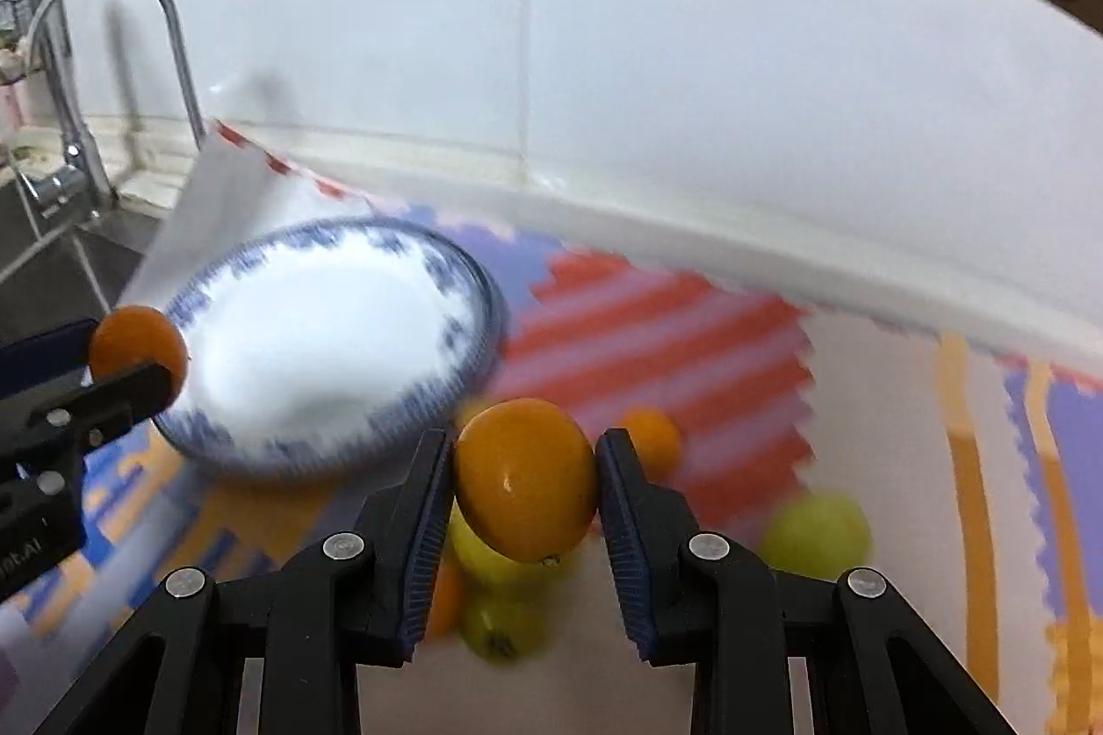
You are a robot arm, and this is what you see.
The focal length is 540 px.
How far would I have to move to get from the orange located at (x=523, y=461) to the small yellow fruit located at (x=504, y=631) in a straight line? 100mm
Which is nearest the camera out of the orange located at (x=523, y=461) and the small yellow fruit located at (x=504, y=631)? the orange
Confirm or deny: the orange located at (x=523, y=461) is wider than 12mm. yes
